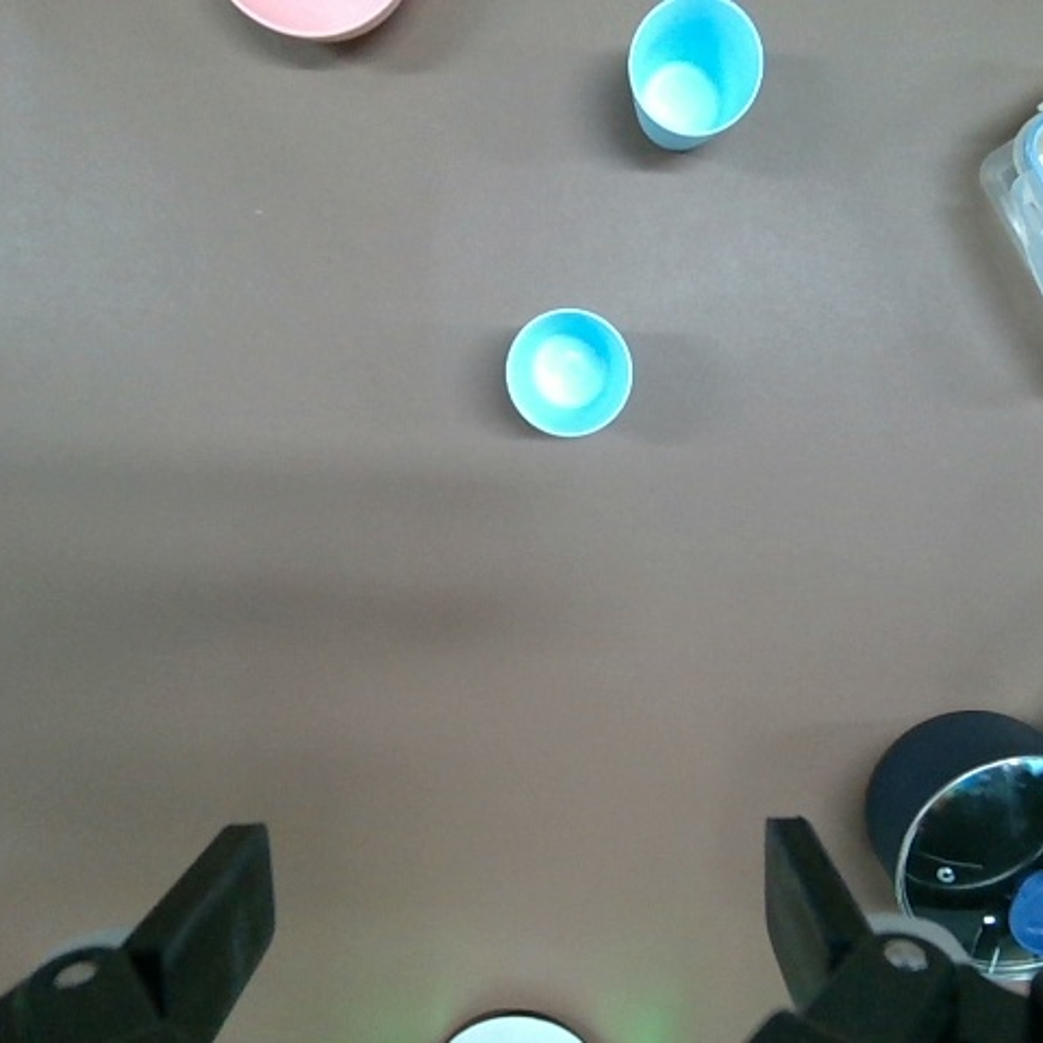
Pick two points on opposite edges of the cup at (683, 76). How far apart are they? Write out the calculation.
Physical size: about 8.3 cm
Edges: (629, 76), (761, 76)
Size in the image = 761 - 629 = 132 px
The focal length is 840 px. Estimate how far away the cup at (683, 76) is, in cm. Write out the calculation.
Depth = focal length * physical size / size in the image = 840 * 8.3 / 132 = 52.8 cm
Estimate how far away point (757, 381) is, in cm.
59.5
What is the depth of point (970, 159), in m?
0.565
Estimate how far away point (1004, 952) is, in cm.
59.0
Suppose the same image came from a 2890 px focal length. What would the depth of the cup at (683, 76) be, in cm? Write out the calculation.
Depth = focal length * physical size / size in the image = 2890 * 8.3 / 132 = 181.7 cm
